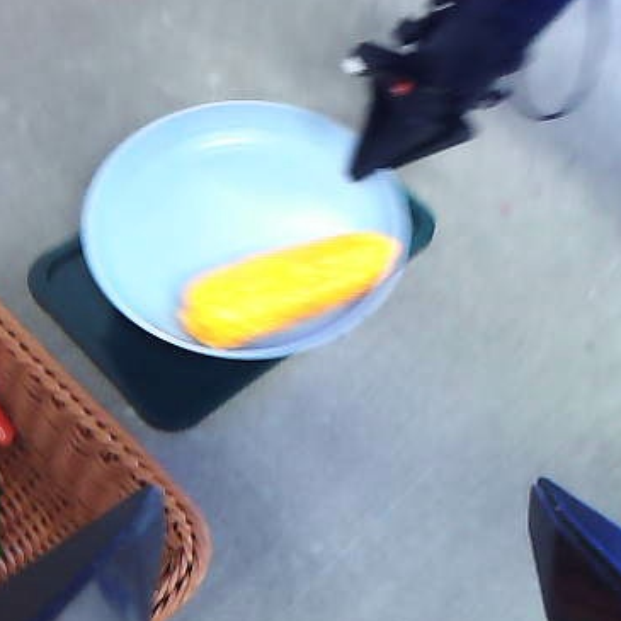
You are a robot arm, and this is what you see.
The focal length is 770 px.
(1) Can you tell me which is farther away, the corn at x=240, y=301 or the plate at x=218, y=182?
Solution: The plate is further.
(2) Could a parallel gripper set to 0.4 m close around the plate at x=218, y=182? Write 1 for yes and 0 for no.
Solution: 1
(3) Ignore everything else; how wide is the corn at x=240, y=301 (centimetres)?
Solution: I'd say 5.0 cm.
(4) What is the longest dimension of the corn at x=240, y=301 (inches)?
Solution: That's around 6.4 in.
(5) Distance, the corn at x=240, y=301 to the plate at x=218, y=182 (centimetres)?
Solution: Around 14.3 cm, point to point.
